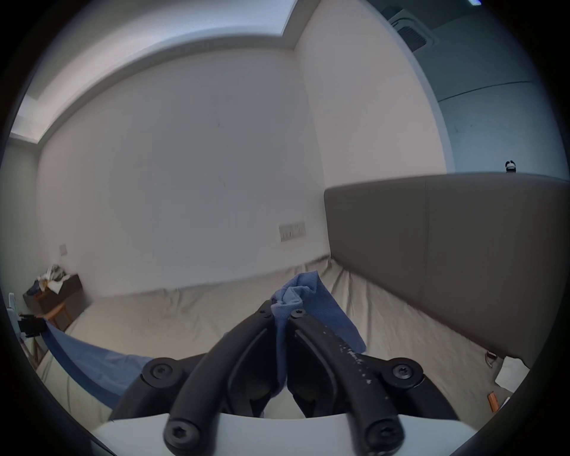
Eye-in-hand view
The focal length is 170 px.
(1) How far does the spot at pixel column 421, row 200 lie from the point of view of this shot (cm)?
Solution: about 42 centimeters
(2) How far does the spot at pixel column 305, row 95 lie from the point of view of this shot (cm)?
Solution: about 103 centimeters
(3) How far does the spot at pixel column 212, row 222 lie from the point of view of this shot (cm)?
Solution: about 100 centimeters
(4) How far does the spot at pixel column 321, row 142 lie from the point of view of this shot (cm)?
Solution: about 107 centimeters
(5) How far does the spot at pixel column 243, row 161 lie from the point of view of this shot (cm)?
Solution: about 100 centimeters
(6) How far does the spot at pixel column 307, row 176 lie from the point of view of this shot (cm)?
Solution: about 112 centimeters
